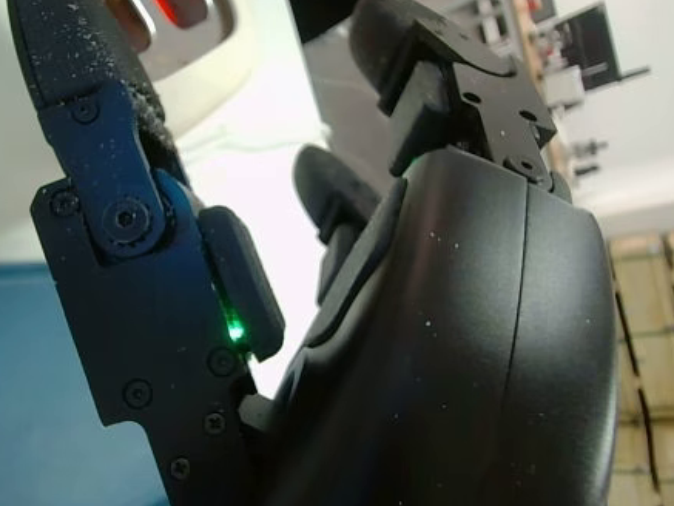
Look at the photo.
Question: Camera-to-point at (673, 369) range (metres)?
Answer: around 3.56 m

Question: I'm trying to tell which is farther from the camera, the point at (636, 259) or the point at (182, 425).
Answer: the point at (636, 259)

Question: In this photo, does the point at (656, 408) lie less than 6.9 m from the point the shot was taken from?
Answer: yep

Question: how far away is the point at (563, 54) from the camera in this shot
Measure in metres.
Answer: around 3.17 m

